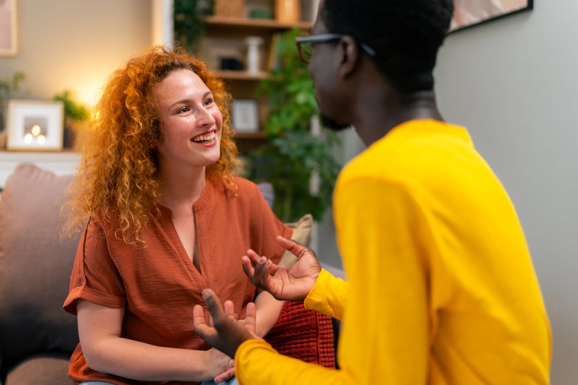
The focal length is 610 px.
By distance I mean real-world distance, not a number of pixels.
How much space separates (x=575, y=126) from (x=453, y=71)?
2.84ft

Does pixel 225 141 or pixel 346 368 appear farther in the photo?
pixel 225 141

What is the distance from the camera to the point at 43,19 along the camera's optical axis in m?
4.03

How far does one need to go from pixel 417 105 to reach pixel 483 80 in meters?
1.96

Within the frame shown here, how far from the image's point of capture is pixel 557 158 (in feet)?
7.17

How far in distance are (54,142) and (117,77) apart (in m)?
2.46

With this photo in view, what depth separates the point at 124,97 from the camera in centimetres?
149

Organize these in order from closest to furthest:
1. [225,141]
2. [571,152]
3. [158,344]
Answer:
[158,344], [225,141], [571,152]

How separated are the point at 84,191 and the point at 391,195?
0.99 m

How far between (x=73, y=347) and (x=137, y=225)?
586 millimetres

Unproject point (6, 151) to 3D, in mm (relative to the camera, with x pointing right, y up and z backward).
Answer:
(-1665, 240, -3542)

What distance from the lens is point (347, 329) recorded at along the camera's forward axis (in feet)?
2.40

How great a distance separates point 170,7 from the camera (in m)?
3.62

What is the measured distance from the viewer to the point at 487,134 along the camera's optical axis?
2592mm

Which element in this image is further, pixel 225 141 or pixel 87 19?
pixel 87 19

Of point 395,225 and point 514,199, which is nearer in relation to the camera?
point 395,225

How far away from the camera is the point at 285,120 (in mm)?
3689

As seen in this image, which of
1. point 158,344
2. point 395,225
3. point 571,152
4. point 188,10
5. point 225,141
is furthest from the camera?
point 188,10

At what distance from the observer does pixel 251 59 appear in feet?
13.3

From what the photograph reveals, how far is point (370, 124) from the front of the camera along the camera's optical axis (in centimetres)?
82

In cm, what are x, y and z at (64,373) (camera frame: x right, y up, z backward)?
(-61, -49, -163)

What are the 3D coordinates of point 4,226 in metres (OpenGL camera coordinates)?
(-0.82, -0.10, -1.73)

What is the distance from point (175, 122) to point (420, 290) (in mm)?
920
